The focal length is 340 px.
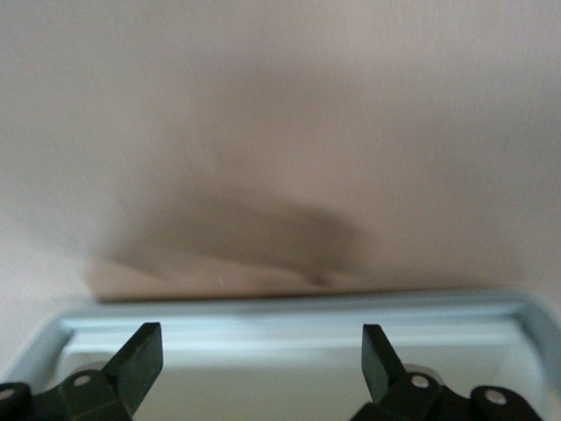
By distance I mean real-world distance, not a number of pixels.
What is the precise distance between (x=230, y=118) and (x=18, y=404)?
0.12 m

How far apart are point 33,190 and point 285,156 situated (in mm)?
130

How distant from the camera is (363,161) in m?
0.15

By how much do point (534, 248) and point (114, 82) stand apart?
21.0 centimetres

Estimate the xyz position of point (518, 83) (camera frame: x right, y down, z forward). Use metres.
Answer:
(0.088, -0.049, 0.127)

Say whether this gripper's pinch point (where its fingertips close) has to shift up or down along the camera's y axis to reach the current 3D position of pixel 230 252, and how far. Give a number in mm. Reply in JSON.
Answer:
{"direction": "up", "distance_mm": 42}

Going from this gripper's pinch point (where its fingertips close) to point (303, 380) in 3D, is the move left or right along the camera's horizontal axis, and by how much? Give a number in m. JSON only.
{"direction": "right", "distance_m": 0.023}

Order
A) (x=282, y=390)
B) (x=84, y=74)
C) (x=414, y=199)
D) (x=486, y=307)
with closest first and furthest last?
(x=84, y=74)
(x=414, y=199)
(x=486, y=307)
(x=282, y=390)

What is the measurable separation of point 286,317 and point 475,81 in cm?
14.3

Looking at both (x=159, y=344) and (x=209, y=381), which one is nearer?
(x=159, y=344)

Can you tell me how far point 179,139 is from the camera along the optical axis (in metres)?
0.15

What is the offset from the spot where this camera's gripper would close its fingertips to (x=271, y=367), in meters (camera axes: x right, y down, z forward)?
(0.003, 0.030, 0.040)

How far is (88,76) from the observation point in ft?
0.45

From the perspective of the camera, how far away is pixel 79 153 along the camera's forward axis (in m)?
0.16

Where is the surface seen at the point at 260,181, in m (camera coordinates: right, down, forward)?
(-0.010, -0.015, 0.159)

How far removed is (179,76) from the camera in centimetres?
13.4

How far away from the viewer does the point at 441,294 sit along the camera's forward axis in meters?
0.19

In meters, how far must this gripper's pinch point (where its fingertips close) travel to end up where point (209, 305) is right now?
0.05

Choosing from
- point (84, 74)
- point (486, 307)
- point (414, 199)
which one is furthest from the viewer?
point (486, 307)

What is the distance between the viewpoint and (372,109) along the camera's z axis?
0.14 meters

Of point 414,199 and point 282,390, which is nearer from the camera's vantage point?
point 414,199

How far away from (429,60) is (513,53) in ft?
0.10

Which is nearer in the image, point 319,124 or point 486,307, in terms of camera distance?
point 319,124

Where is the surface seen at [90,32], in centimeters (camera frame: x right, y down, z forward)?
(-7.3, -6.9, 12.7)

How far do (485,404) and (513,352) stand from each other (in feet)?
0.37

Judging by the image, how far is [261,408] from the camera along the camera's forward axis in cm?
20.0

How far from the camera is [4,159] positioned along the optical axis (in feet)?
0.53
